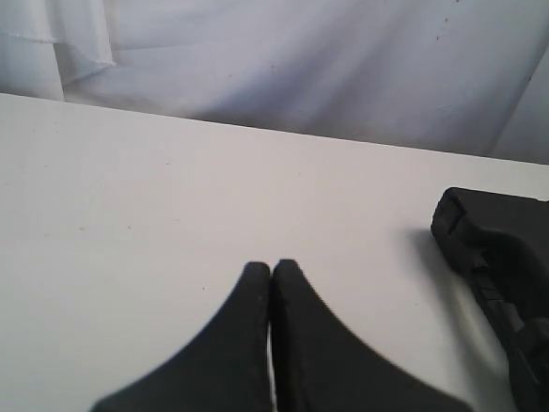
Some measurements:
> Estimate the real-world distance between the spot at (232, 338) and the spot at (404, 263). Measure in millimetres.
403 millimetres
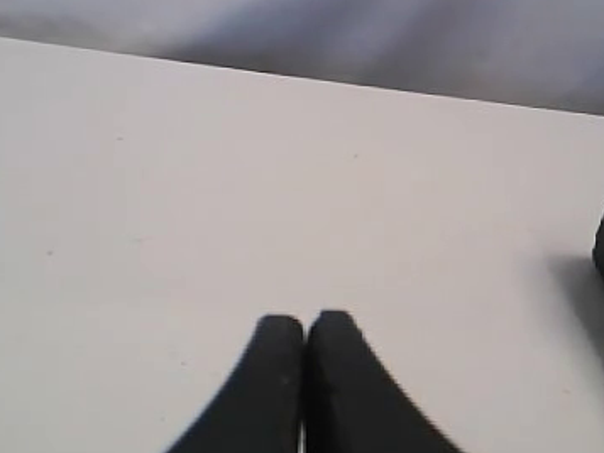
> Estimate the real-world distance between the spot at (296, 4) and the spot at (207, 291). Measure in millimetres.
445 millimetres
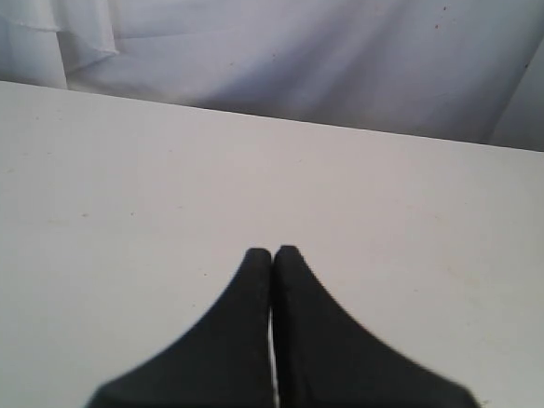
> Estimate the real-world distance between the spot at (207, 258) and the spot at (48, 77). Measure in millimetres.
533 millimetres
